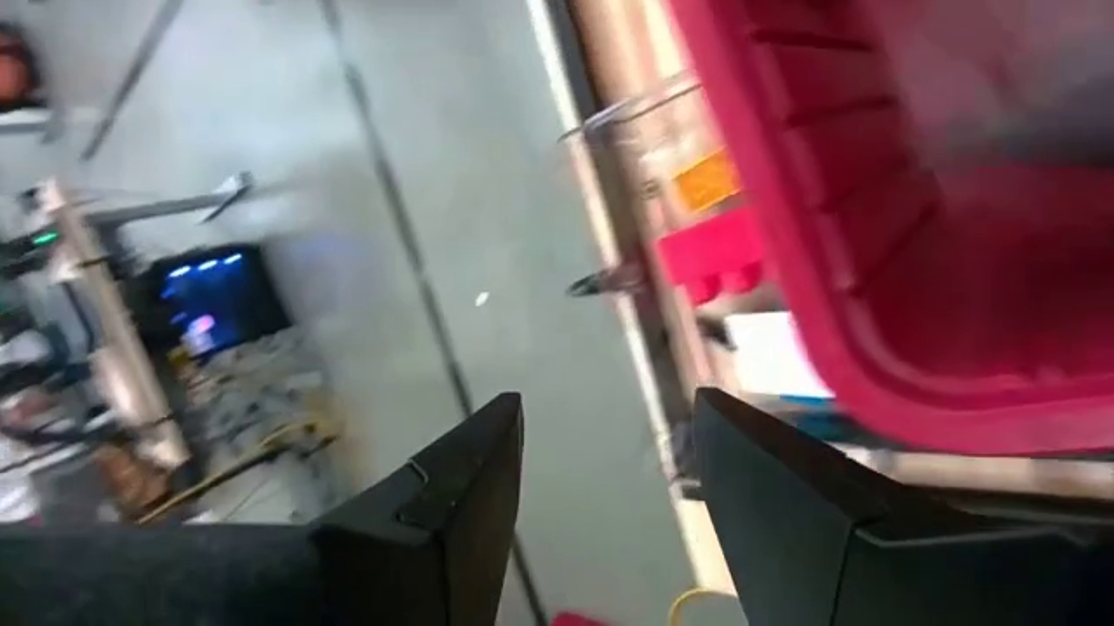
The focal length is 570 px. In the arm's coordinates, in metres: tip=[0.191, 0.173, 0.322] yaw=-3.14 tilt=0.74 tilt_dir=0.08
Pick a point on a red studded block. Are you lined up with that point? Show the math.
Red studded block: at (714, 261)
Where the gripper would land if it went straight down: (853, 254)
Error right in the image ≈ -0.124 m
Error up in the image ≈ -0.060 m
Image right, in the arm's axes = (cos(yaw), sin(yaw)) = (cos(-3.14), sin(-3.14)) = (-1.000, -0.002)
Image up, in the arm's axes = (-sin(yaw), cos(yaw)) = (0.002, -1.000)
Move = error right × image right + error up × image up = -0.124 × (-1.000, -0.002) + (-0.060) × (0.002, -1.000) = (0.124, 0.060) m
Target = tip + move = (0.191, 0.173) + (0.124, 0.060) = (0.315, 0.233) m
Distance to move = √(0.124² + 0.060²) = 0.138 m
Lined up (within 0.02 m)? 0.138 ≥ 0.02, so no
